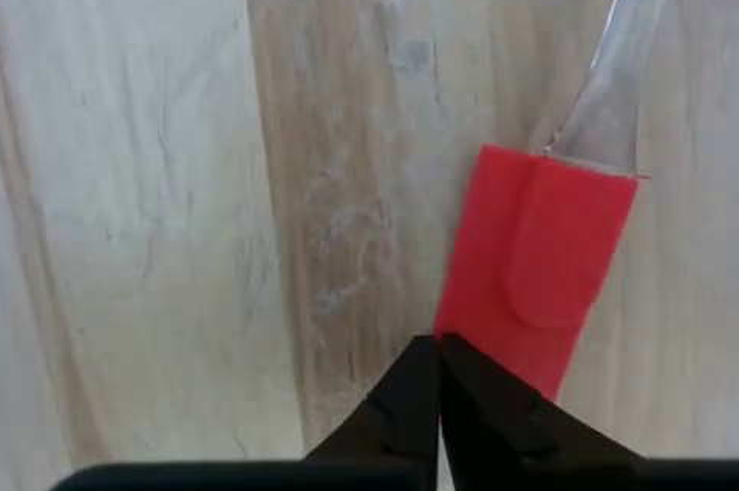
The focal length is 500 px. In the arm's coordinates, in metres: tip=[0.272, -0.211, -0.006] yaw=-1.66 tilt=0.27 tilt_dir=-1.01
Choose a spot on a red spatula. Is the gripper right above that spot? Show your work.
Red spatula: pixel (535, 275)
Spot straight below the gripper: (429, 350)
Offset right in the picture ≈ 0.018 m
Offset up in the picture ≈ 0.019 m
Picture right, in the arm's axes = (cos(yaw), sin(yaw)) = (cos(-1.66), sin(-1.66)) = (-0.089, -0.996)
Picture up, in the arm's axes = (-sin(yaw), cos(yaw)) = (0.996, -0.089)
Move = offset right * picture right + offset up * picture up = 0.018 * (-0.089, -0.996) + 0.019 * (0.996, -0.089) = (0.017, -0.020) m
Target = tip + move = (0.272, -0.211) + (0.017, -0.020) = (0.289, -0.231) m
Length of the move = sqrt(0.017^2 + (-0.020)^2) = 0.026 m
Lined up (within 0.02 m)? 0.026 >= 0.02, so no
